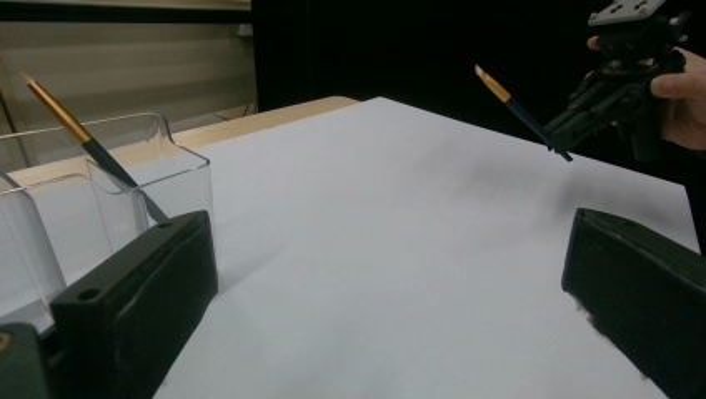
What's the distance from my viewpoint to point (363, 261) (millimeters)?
284

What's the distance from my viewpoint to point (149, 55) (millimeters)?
1425

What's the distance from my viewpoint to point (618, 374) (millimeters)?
222

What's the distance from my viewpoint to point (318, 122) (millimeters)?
555

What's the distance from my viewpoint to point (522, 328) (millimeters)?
245

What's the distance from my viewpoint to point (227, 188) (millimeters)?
352

